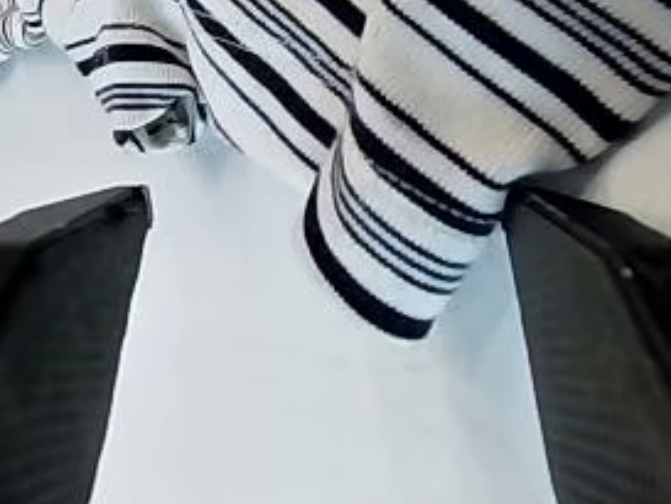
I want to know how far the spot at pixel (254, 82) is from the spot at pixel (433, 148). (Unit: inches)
1.7

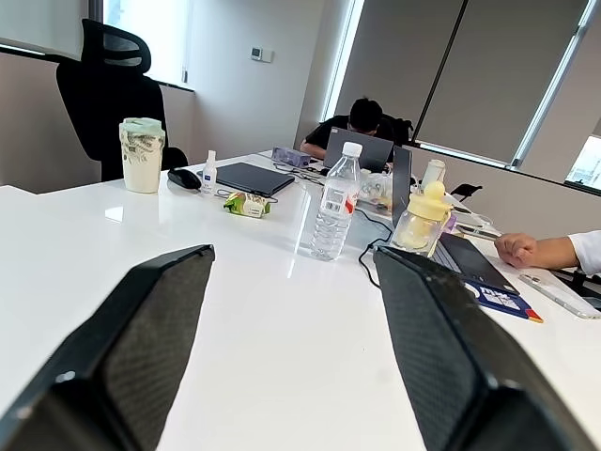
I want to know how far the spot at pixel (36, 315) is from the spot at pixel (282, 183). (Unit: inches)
33.4

